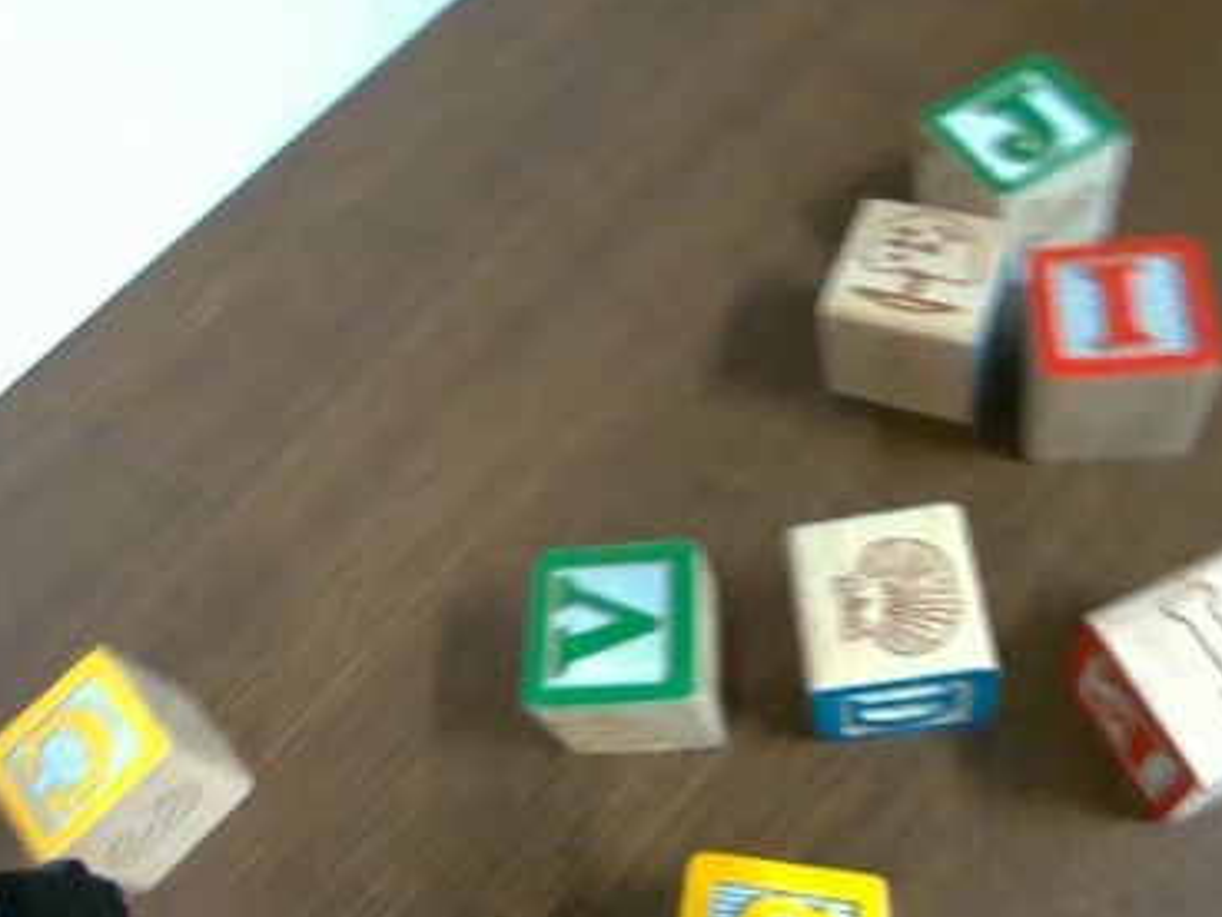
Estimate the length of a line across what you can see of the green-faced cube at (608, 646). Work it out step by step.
Real size ≈ 3.3 cm
Edge pixels: (526, 646), (715, 646)
Size in pixels = 715 - 526 = 189 px
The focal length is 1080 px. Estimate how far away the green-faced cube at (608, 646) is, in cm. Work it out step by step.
Distance from the camera = focal length * real size / size in pixels = 1080 * 3.3 / 189 = 18.9 cm
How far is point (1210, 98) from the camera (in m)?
0.250
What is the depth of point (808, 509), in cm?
22.5
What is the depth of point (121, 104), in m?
0.273
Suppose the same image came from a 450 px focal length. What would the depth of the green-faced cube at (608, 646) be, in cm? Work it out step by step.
Distance from the camera = focal length * real size / size in pixels = 450 * 3.3 / 189 = 7.9 cm
